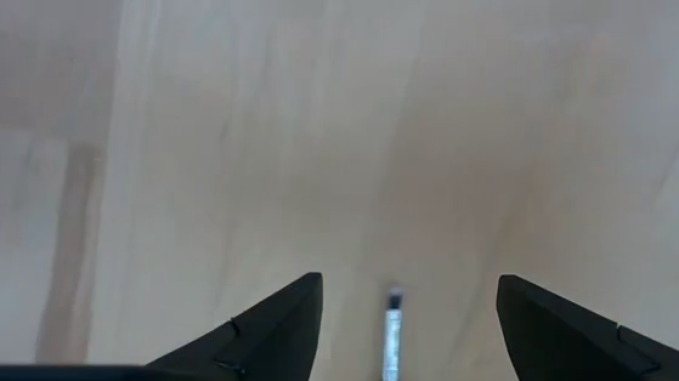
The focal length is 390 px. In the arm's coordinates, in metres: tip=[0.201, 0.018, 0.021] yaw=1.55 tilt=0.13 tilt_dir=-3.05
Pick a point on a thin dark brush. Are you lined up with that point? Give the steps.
Thin dark brush: pixel (391, 346)
Where the gripper would land: (402, 253)
Error right in the picture ~ -0.004 m
Error up in the picture ~ -0.038 m
Picture right, in the arm's axes = (cos(yaw), sin(yaw)) = (cos(1.55), sin(1.55)) = (0.021, 1.000)
Picture up, in the arm's axes = (-sin(yaw), cos(yaw)) = (-1.000, 0.021)
Move = error right * picture right + error up * picture up = -0.004 * (0.021, 1.000) + (-0.038) * (-1.000, 0.021) = (0.038, -0.005) m
Target = tip + move = (0.201, 0.018) + (0.038, -0.005) = (0.239, 0.013) m
Distance to move = sqrt(0.038**2 + (-0.005)**2) = 0.038 m
Lined up (within 0.02 m)? 0.038 >= 0.02, so no
